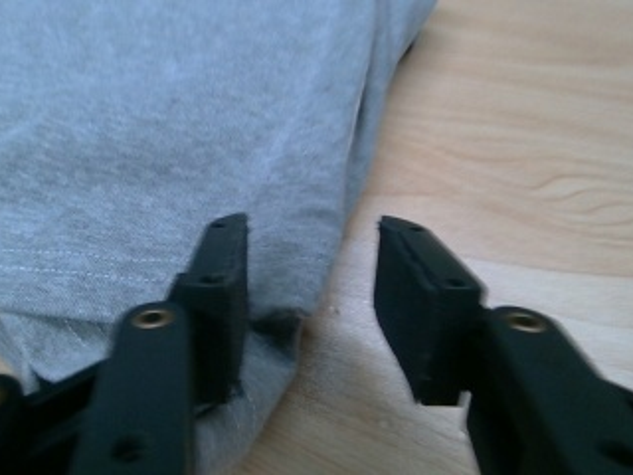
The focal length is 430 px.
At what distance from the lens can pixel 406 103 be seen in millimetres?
180

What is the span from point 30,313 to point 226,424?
0.071 m

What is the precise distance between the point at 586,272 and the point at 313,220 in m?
0.087

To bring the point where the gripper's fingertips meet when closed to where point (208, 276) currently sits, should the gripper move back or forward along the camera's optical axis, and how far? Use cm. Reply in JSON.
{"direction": "back", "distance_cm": 3.9}

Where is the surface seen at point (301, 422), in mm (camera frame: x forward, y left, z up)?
(118, 4, -51)

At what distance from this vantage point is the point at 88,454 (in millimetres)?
45

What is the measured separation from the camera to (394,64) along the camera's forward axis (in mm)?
181

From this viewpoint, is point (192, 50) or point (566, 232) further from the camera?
point (192, 50)

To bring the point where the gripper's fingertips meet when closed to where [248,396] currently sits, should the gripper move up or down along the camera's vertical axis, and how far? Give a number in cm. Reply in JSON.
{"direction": "down", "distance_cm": 3.1}

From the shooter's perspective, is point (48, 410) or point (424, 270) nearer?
point (48, 410)

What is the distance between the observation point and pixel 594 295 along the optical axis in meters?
0.137

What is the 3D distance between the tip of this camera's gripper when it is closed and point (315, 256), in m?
0.010

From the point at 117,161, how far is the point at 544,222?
0.502 feet

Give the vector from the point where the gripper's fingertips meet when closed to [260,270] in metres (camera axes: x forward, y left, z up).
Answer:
(0.006, 0.014, -0.003)

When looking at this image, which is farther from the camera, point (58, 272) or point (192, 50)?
point (192, 50)

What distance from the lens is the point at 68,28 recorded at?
19.9 centimetres

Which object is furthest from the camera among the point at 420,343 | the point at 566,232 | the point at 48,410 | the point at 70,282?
the point at 566,232

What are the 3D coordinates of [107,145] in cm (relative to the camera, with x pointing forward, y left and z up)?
(16.0, 8.1, 3.6)

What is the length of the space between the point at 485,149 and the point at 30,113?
18.3 cm

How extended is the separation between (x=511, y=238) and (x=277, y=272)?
8.1 cm

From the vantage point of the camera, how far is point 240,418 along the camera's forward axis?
9.3cm

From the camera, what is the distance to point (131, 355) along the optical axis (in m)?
0.060

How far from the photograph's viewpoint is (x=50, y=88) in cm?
17.7

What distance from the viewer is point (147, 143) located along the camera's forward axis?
16.0 cm

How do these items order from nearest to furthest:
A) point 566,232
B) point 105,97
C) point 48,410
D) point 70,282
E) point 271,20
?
point 48,410, point 70,282, point 566,232, point 105,97, point 271,20

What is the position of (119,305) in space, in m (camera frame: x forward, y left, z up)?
(0.117, 0.056, -0.019)

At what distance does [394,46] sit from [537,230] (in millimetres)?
94
